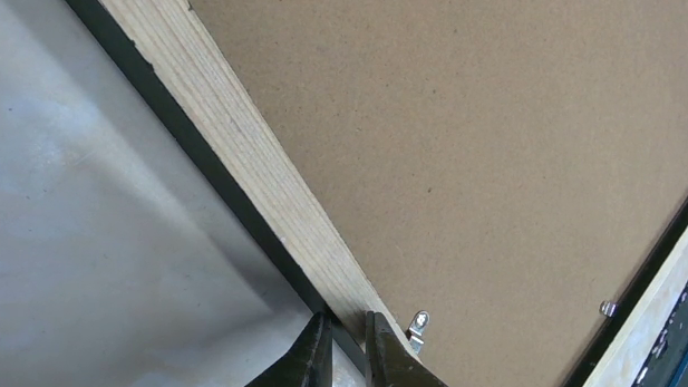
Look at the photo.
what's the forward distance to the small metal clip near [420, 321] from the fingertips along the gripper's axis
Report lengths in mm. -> 20 mm.
